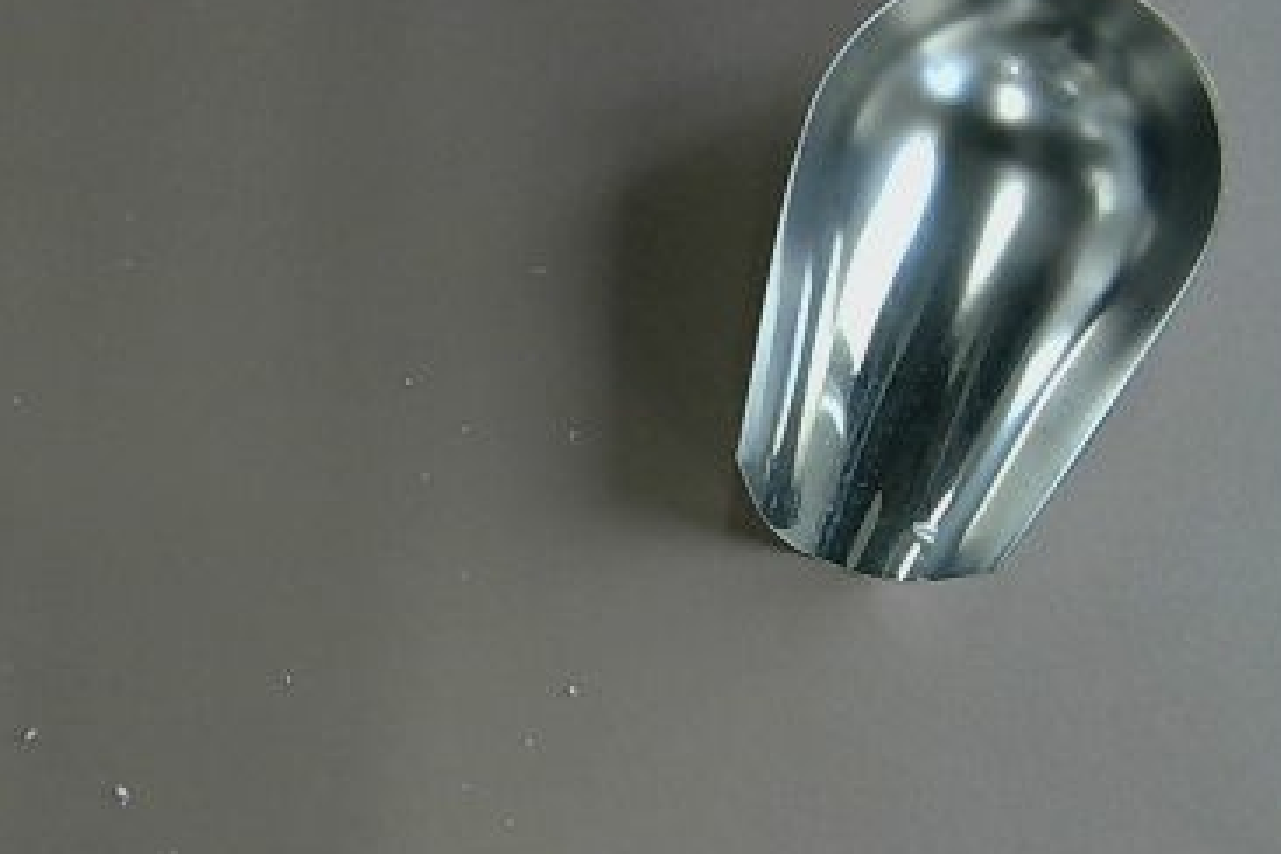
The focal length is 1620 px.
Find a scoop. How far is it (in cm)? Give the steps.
Position in the image: (1009, 155)
Endpoints: (855, 35), (1215, 125)
Apparent size = sqrt((1215 - 855)^2 + (125 - 35)^2) = 371 px
Actual size ≈ 8.6 cm
Distance from the camera = focal length * actual size / apparent size = 1620 * 8.6 / 371 = 37.6 cm
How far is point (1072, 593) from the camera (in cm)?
40.7
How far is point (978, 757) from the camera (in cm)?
40.3
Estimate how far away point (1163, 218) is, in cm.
38.6
